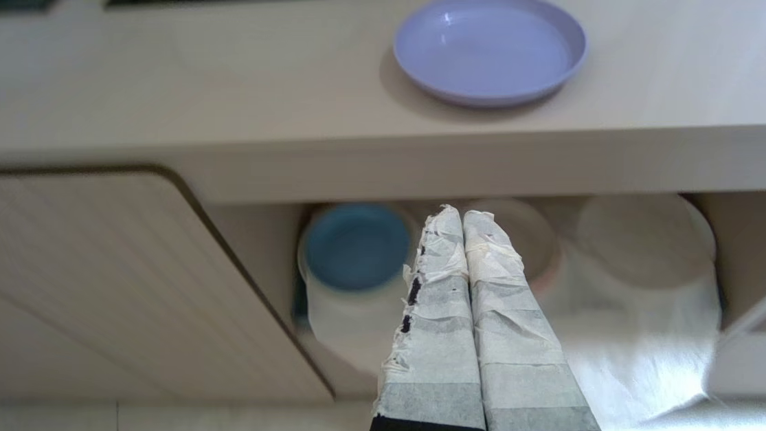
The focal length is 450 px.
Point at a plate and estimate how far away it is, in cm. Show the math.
Position in the image: (490, 49)
Endpoints: (393, 54), (585, 54)
Size in the image = 585 − 393 = 192 px
Physical size ≈ 19.6 cm
Distance from the camera = focal length × physical size ÷ size in the image = 450 × 19.6 ÷ 192 = 45.9 cm
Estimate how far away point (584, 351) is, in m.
0.793
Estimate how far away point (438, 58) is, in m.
0.485
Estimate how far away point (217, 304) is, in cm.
69.9
